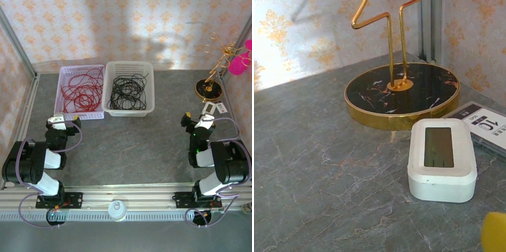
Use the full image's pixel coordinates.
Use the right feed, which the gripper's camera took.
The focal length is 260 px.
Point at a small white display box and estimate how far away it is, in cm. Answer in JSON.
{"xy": [442, 160], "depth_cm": 22.1}
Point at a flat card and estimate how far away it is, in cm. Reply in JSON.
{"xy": [498, 130], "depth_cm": 26.0}
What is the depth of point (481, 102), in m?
0.324
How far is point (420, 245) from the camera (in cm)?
19.0
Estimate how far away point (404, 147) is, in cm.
28.1
